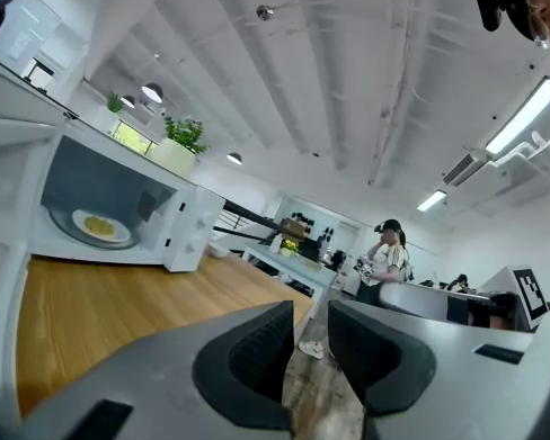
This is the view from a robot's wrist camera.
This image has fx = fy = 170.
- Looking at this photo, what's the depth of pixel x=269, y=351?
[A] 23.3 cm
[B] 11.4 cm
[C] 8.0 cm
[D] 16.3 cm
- C
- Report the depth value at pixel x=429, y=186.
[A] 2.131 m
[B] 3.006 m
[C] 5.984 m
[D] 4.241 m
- B
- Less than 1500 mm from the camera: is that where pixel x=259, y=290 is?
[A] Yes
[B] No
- A
